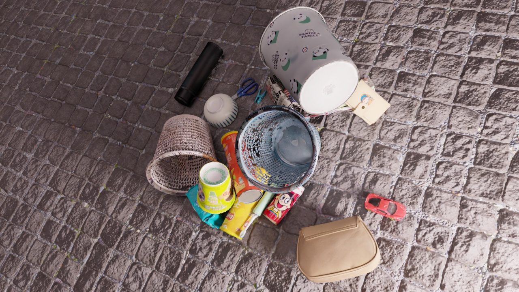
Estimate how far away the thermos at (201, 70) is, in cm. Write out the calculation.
Edges: (217, 44), (181, 104)
Physical span parallel to the image plane ~ 25.2 cm
Span in pixels = sqrt((217 - 181)**2 + (104 - 44)**2) = 70 px
Focal length ~ 370 px
Distance = focal length * physical span / span in pixels = 370 * 25.2 / 70 = 133.2 cm
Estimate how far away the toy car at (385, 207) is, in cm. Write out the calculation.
Edges: (365, 200), (405, 214)
Physical span parallel to the image plane ~ 11.3 cm
Span in pixels = sqrt((405 - 365)**2 + (214 - 200)**2) = 42 px
Distance = focal length * physical span / span in pixels = 370 * 11.3 / 42 = 99.5 cm
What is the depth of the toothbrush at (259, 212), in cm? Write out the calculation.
Edges: (271, 191), (239, 237)
Physical span parallel to the image plane ~ 16.1 cm
Span in pixels = sqrt((271 - 239)**2 + (237 - 191)**2) = 56 px
Distance = focal length * physical span / span in pixels = 370 * 16.1 / 56 = 106.4 cm
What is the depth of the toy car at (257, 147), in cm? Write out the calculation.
Edges: (257, 134), (257, 164)
Physical span parallel to the image plane ~ 9.4 cm
Span in pixels = 164 - 134 = 30 px
Distance = focal length * physical span / span in pixels = 370 * 9.4 / 30 = 115.9 cm
